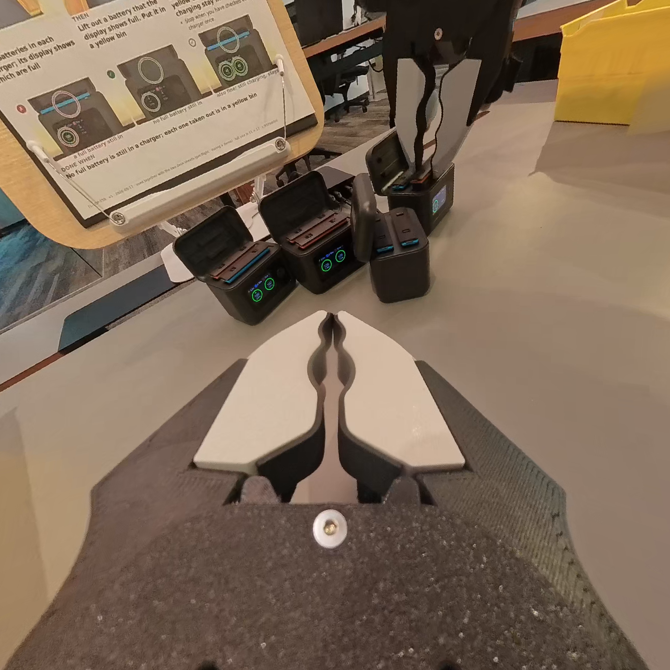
Question: Does the spot at pixel (431, 211) fall at a range of less than 0.21 metres from the camera? Write 1 for yes and 0 for no.
Answer: 0

Question: The spot at pixel (84, 402) — depth? Use a full sentence.
Answer: From the lens, the spot at pixel (84, 402) is about 0.278 metres away.

Question: I need the actual distance from the spot at pixel (431, 211) to the spot at pixel (4, 76), not the on-screen one. Use a full sentence.
Answer: The spot at pixel (4, 76) lies at a distance from the spot at pixel (431, 211) of about 0.414 metres.

Question: If I'm looking through this camera, how far away is the spot at pixel (622, 503)? Use a full sentence.
Answer: The distance between the lens and the spot at pixel (622, 503) is 0.129 metres.

Question: From this vantage point, how far off is the spot at pixel (4, 76)? Tell me briefly.
Answer: The depth of the spot at pixel (4, 76) is 0.254 metres.

Question: checking depth order, the spot at pixel (493, 18) or the spot at pixel (79, 478) nearer the camera? Use a full sentence.
Answer: Out of the spot at pixel (493, 18) and the spot at pixel (79, 478), closest to the camera is the spot at pixel (493, 18).

Question: depth of the spot at pixel (166, 39)
Tell me briefly.
Answer: The spot at pixel (166, 39) sits 0.282 metres from the camera.

Question: How far would I have to move to get from the spot at pixel (166, 39) to the spot at pixel (622, 503) in a straight line? Use a full sentence.
Answer: The distance from the spot at pixel (166, 39) to the spot at pixel (622, 503) is 0.503 metres.

